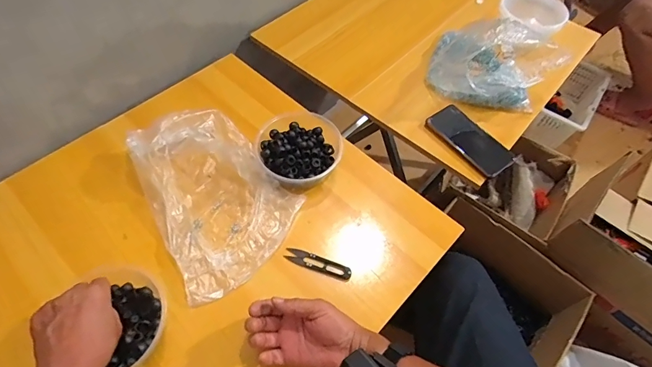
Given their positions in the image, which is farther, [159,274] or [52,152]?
[52,152]

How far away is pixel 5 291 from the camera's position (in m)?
0.537

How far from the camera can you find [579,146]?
1.408 m

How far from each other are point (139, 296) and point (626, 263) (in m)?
0.903

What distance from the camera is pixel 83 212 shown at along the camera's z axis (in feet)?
1.990

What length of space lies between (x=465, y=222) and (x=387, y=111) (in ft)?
1.363

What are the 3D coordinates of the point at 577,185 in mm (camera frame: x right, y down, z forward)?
(815, 7, 1227)

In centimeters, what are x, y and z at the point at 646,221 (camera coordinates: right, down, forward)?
(81.8, 9.6, 96.4)

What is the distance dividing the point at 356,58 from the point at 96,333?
2.800 ft

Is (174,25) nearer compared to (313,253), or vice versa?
(313,253)

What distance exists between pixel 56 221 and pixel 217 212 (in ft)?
0.826

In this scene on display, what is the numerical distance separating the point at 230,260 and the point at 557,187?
3.048 ft

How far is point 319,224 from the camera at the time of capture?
2.006 ft

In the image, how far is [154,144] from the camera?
0.589 m

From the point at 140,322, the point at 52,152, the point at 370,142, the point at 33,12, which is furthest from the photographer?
the point at 370,142

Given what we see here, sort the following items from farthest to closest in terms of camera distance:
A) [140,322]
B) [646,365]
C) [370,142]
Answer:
[370,142], [646,365], [140,322]

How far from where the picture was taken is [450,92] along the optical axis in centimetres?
76.6

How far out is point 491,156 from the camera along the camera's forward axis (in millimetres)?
706

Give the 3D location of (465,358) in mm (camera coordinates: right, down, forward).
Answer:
(201, 252, 546)

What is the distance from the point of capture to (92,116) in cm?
70.3

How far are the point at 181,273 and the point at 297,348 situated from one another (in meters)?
0.199

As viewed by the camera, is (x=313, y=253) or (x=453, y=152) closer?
(x=313, y=253)

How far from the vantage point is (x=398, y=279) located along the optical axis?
56.1 centimetres
